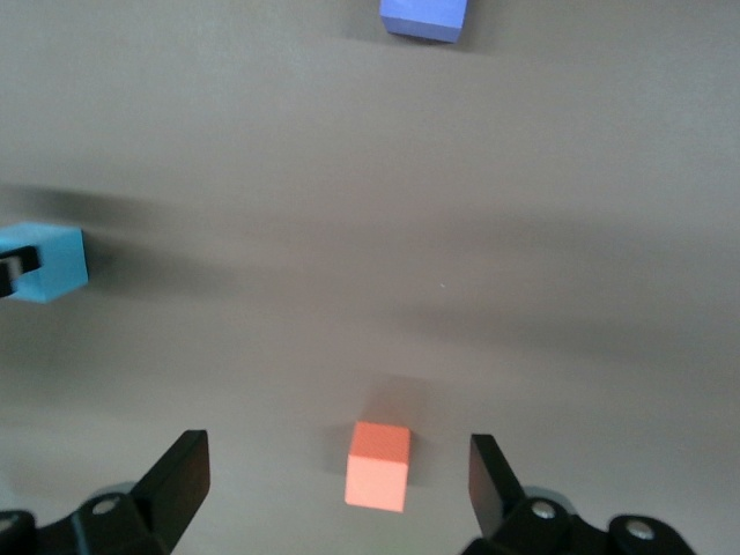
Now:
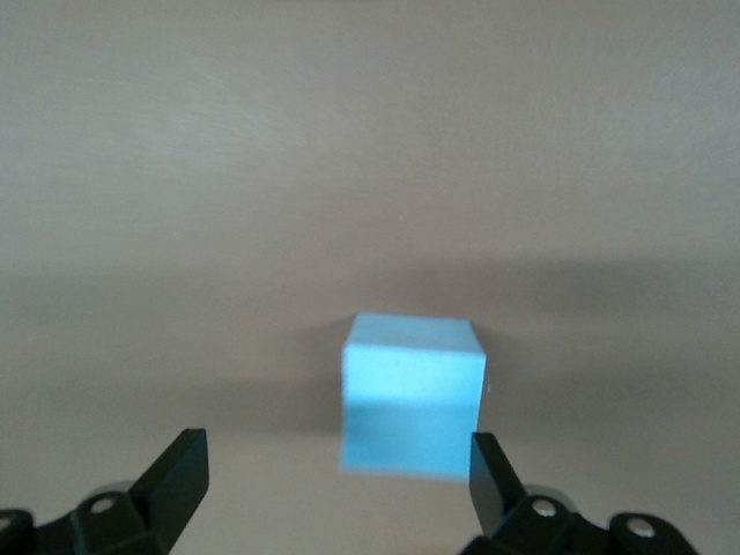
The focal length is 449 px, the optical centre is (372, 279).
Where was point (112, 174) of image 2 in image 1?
[238, 127]
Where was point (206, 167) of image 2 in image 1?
[295, 131]
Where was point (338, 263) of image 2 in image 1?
[366, 199]
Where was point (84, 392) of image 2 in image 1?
[204, 256]
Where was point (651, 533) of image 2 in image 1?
on the gripper
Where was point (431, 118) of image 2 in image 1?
[432, 122]
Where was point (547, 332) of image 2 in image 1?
[481, 255]
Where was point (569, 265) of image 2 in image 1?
[499, 218]
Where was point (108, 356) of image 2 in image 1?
[221, 237]
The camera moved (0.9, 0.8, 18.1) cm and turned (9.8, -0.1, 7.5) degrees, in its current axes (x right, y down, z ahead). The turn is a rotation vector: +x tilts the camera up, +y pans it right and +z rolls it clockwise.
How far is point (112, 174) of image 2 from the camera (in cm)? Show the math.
Same point in image 1: (238, 127)
Lens distortion: small
Without the rotation = (238, 127) rotated by (-9.8, 0.1, -7.5) degrees = (231, 226)
Parallax in x = 231 − 112 = 119 px
Pixels from centre = 231 − 372 = -141 px
Depth = (focal length × move right − pixels from centre × move ahead) ÷ parallax = (449 × 0.9 − (-141) × 18.1) ÷ 119 = (404.1 − (-2552.1)) ÷ 119 = 2956.2 ÷ 119 = 24.8 cm
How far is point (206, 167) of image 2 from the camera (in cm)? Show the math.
Same point in image 1: (295, 131)
Lens distortion: small
Without the rotation = (295, 131) rotated by (-9.8, 0.1, -7.5) degrees = (286, 223)
Parallax in x = 286 − 206 = 80 px
Pixels from centre = 286 − 372 = -86 px
Depth = (focal length × move right − pixels from centre × move ahead) ÷ parallax = (449 × 0.9 − (-86) × 18.1) ÷ 80 = (404.1 − (-1556.6)) ÷ 80 = 1960.7 ÷ 80 = 24.5 cm
